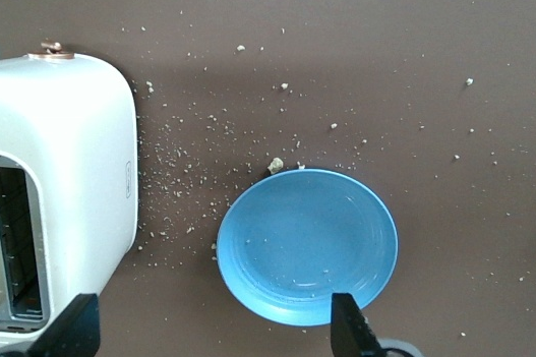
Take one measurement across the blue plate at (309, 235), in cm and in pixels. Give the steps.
True span ≈ 19.4 cm
Opposite edges: (226, 282), (386, 209)
Span in pixels = sqrt((386 - 226)^2 + (282 - 209)^2) = 176 px
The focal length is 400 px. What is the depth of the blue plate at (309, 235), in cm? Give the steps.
Depth = focal length * true span / span in pixels = 400 * 19.4 / 176 = 44.1 cm
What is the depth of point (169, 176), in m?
0.43
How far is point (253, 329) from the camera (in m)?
0.49
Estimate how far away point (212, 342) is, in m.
0.51
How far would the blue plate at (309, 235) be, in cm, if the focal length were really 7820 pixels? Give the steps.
Depth = focal length * true span / span in pixels = 7820 * 19.4 / 176 = 862.0 cm
